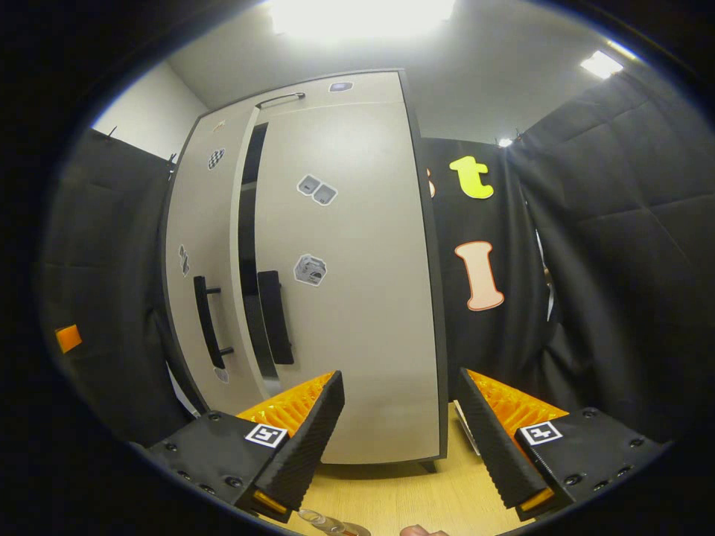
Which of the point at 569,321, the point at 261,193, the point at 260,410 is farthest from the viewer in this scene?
the point at 569,321

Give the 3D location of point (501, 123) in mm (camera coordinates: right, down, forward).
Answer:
(855, -1079, 1031)

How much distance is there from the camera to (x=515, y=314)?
2.697 feet

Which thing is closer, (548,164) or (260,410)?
(260,410)

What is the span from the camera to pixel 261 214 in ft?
0.991

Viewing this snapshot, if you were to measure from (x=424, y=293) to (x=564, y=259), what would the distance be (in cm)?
80.7

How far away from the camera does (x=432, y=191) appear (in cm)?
96.4

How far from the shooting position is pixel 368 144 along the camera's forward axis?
1.048 feet

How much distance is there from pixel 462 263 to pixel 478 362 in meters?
0.477

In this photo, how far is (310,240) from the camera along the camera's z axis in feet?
1.000

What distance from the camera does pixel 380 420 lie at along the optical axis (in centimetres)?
31.1

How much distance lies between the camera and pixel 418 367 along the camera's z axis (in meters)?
0.311

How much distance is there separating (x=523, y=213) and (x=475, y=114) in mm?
861

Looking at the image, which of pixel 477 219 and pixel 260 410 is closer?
pixel 260 410

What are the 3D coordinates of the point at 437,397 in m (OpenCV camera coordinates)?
(0.119, 0.239, 0.311)

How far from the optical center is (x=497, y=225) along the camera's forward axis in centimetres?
92.1

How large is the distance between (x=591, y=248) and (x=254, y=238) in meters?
0.965

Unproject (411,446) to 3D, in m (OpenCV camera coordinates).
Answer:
(0.079, 0.373, 0.310)

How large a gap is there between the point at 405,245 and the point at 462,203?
81.2 cm

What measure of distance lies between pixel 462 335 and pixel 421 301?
2.128ft

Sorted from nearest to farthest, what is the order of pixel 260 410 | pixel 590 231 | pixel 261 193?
pixel 260 410, pixel 261 193, pixel 590 231

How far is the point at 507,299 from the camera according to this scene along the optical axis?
2.772 ft
